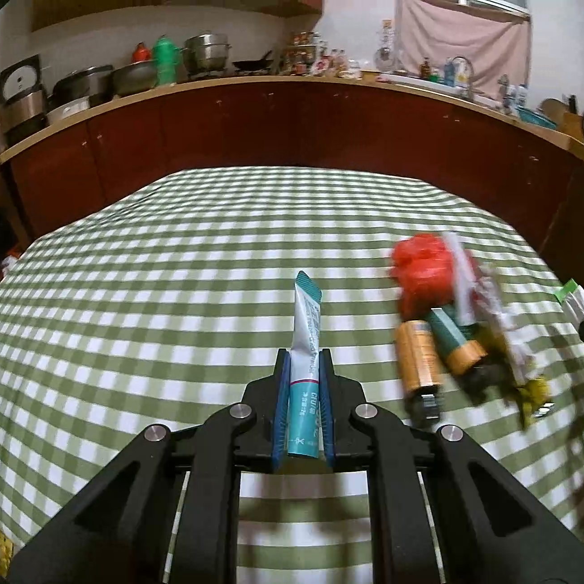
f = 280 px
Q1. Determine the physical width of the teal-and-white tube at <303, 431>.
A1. 1.1 cm

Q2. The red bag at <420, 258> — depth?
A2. 20.5 cm

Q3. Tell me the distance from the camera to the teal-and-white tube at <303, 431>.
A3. 9.2 cm

